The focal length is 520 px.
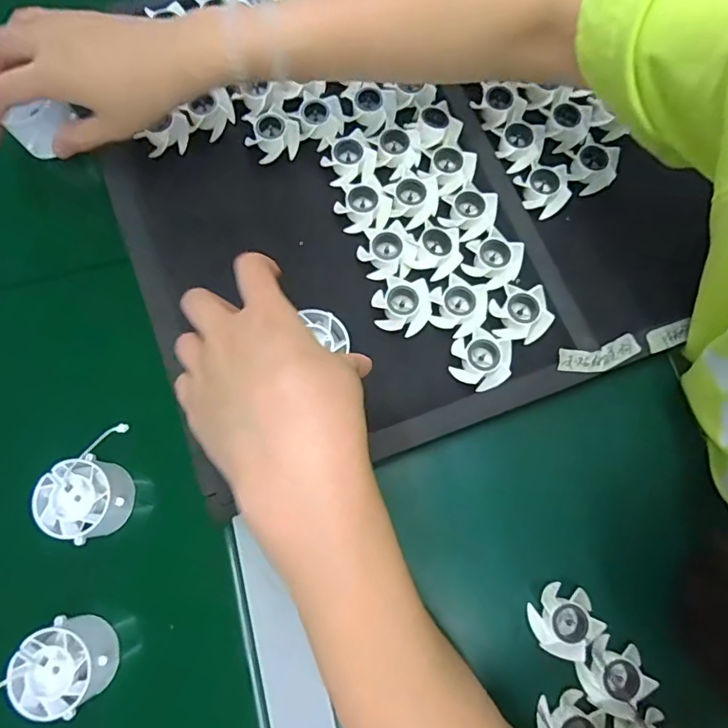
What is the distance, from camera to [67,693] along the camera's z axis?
0.994ft

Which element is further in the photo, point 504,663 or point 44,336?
point 44,336

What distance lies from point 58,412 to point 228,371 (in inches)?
10.46

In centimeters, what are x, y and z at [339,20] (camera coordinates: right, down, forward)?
(-1.4, -19.9, 30.3)

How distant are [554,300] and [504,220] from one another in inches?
2.81

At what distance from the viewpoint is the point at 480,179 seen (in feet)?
1.300

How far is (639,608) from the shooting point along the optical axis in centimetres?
35.1

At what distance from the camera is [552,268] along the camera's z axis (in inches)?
14.96

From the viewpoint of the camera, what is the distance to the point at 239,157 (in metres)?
0.408

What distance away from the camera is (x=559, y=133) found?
0.407m

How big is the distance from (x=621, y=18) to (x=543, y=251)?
0.152 meters

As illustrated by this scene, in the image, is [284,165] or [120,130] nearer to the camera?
[120,130]

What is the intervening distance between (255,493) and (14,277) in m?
0.330

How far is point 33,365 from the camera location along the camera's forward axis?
15.76 inches

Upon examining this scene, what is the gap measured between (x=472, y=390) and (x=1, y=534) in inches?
14.54

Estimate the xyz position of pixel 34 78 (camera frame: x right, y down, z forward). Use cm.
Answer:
(-19.7, -17.1, 31.3)

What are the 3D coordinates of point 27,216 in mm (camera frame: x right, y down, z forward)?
(-266, -117, 412)

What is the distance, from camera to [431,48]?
12.50 inches

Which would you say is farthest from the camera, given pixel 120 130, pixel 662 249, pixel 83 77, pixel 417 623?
pixel 662 249

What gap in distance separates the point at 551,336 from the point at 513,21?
195 mm

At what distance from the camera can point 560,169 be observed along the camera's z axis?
1.300 ft

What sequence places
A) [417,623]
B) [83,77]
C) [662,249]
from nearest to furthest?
[417,623]
[83,77]
[662,249]

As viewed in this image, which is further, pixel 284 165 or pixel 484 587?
pixel 284 165
